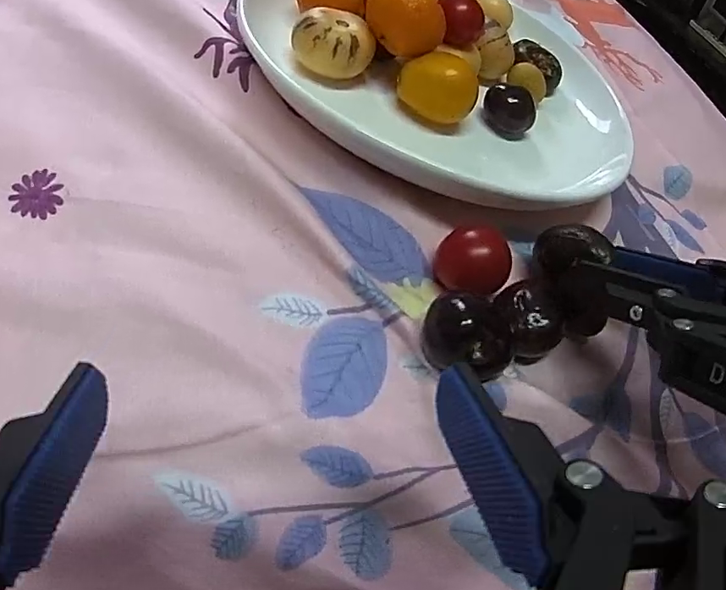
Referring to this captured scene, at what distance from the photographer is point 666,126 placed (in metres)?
0.379

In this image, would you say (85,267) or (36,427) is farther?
(85,267)

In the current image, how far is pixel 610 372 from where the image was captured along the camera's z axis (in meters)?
0.222

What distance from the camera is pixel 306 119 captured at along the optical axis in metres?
0.226

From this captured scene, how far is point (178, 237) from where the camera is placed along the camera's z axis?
7.60 inches

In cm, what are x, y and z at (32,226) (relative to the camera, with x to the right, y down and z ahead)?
(-12.9, -2.4, 17.3)

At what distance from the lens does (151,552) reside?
0.428ft

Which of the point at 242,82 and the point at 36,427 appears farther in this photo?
the point at 242,82

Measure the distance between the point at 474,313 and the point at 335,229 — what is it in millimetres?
73

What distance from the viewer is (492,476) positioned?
96 millimetres

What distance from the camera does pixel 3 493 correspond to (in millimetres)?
65

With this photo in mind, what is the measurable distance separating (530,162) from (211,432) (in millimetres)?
224

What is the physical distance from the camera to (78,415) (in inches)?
3.72

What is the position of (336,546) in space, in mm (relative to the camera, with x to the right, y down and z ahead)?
(-5, 78, 148)

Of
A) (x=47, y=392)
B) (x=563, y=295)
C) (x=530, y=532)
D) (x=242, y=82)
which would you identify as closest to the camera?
(x=530, y=532)

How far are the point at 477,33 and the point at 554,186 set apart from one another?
0.317 ft

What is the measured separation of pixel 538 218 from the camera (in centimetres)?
26.5

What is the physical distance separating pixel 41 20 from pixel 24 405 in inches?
9.70

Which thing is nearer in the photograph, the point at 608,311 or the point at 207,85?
the point at 608,311

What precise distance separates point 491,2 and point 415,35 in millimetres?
140

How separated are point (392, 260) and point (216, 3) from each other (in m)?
0.221

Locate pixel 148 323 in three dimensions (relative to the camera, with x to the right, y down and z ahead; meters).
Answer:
(-0.073, 0.011, 0.169)

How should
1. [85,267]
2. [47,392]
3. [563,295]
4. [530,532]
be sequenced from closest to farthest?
1. [530,532]
2. [47,392]
3. [85,267]
4. [563,295]
